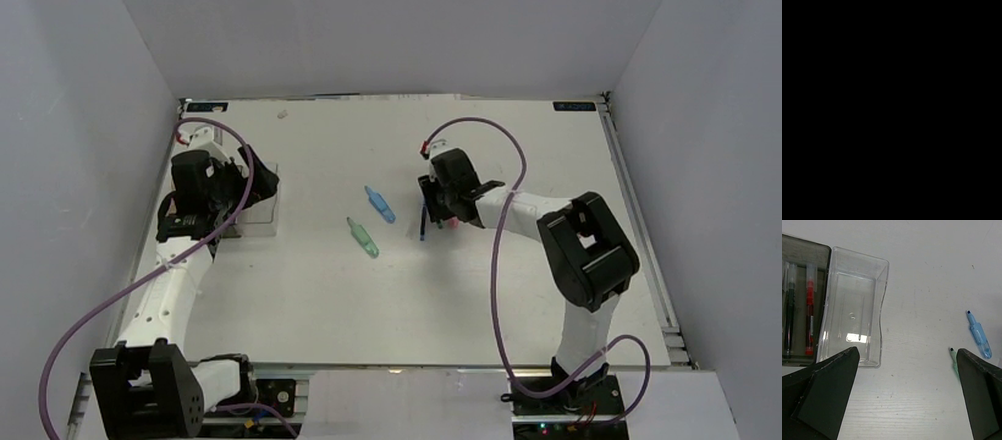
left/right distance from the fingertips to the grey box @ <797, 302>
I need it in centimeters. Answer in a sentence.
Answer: Lining my fingers up with the grey box @ <797, 302> takes a sideways move of 17.1 cm left.
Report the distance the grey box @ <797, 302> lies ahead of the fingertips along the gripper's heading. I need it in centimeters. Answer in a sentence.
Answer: Measured along the approach axis, the fingertips are short of the grey box @ <797, 302> by 12.2 cm.
